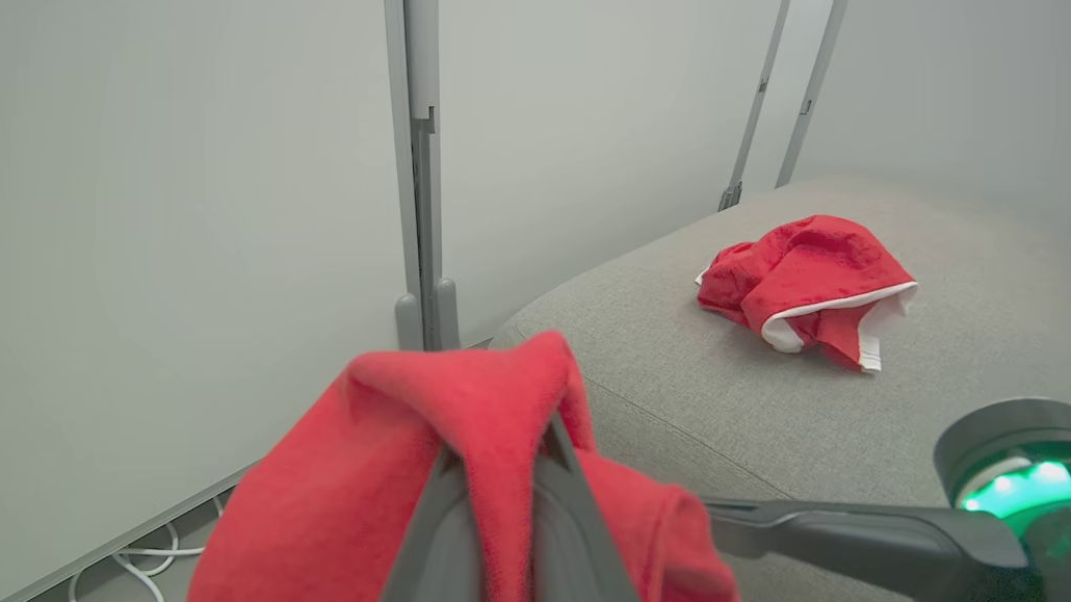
What's the minimum gripper opening that fits around the garment at [811, 284]?
(A) 0.154 m
(B) 0.104 m
(C) 0.070 m
A

Tell me the distance from the viewpoint to the garment at [811, 284].
(A) 0.743 m
(B) 0.237 m
(C) 0.420 m
(D) 1.317 m
C

Checking: how far is the grey seat from my camera right now?
(A) 0.612 m
(B) 0.411 m
(C) 0.910 m
(D) 0.276 m
B

